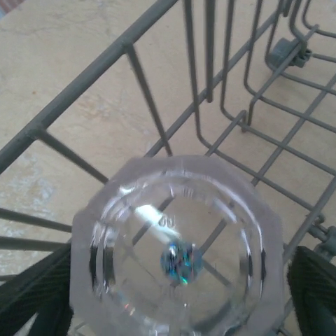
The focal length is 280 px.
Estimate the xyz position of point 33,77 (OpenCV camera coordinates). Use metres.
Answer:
(-0.145, -0.098, 0.303)

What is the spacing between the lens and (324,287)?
7.2 centimetres

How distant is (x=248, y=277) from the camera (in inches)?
3.11

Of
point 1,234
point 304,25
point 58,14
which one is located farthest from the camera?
point 58,14

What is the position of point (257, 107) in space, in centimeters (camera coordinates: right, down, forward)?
(8.5, -5.7, 25.6)

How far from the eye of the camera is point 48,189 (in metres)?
0.256

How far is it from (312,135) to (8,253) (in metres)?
0.284

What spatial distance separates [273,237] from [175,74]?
0.234 meters

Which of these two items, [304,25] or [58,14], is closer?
[304,25]

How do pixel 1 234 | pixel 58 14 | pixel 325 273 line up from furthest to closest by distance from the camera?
1. pixel 58 14
2. pixel 1 234
3. pixel 325 273

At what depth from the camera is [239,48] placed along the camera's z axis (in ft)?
0.920

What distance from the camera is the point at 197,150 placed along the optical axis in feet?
0.816

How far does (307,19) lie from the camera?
282 mm

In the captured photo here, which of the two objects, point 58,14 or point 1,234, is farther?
point 58,14

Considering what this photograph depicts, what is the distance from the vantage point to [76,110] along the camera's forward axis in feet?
0.922

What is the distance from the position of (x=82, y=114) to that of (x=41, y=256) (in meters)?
0.136

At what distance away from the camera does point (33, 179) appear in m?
0.261

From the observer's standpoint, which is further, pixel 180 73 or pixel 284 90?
pixel 180 73

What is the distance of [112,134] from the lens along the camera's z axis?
0.266 meters

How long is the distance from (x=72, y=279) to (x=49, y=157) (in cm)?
20.9

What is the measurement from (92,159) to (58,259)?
0.186 metres

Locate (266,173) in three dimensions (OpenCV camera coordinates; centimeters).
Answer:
(8.5, 0.5, 23.4)

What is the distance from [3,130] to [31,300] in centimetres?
26.2
